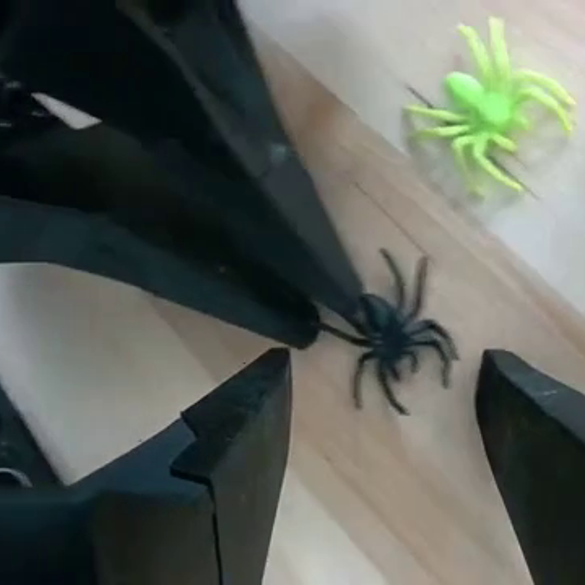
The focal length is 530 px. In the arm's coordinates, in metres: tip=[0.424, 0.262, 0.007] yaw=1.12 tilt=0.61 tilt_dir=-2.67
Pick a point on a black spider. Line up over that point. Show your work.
Black spider: at (397, 332)
Going straight down, the gripper lands at: (409, 375)
Error right in the image ≈ -0.003 m
Error up in the image ≈ 0.010 m
Image right, in the arm's axes = (cos(yaw), sin(yaw)) = (cos(1.12), sin(1.12)) = (0.436, 0.900)
Image up, in the arm's axes = (-sin(yaw), cos(yaw)) = (-0.900, 0.436)
Move = error right × image right + error up × image up = -0.003 × (0.436, 0.900) + 0.010 × (-0.900, 0.436) = (-0.010, 0.002) m
Target = tip + move = (0.424, 0.262) + (-0.010, 0.002) = (0.414, 0.264) m
Length of the move = √((-0.010)² + 0.002²) = 0.010 m
Already lined up (within 0.02 m)? 0.010 < 0.02, so yes
